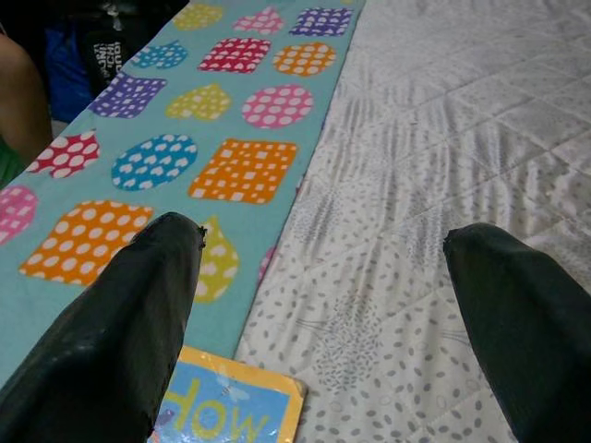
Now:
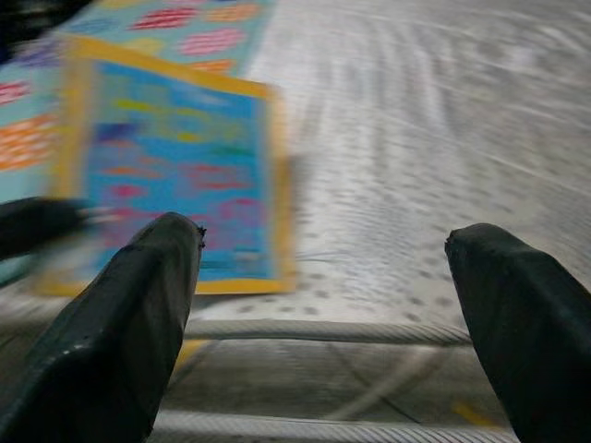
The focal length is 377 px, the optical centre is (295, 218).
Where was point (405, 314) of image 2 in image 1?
out of view
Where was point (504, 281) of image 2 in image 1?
on the gripper
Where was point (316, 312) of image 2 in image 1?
out of view
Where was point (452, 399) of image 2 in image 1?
out of view
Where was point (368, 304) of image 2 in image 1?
out of view
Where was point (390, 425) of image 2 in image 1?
out of view
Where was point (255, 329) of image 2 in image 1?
out of view
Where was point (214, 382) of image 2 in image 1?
out of view
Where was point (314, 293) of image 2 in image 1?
out of view
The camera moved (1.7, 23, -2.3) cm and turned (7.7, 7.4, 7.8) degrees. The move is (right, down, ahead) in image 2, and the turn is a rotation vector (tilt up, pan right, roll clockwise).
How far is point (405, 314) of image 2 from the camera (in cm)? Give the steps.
Same point in image 1: out of view, so can't triangulate
Estimated depth ≈ 23.3 cm
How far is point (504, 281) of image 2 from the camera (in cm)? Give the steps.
Same point in image 1: it moves with the camera, so can't triangulate
Estimated depth ≈ 7.4 cm
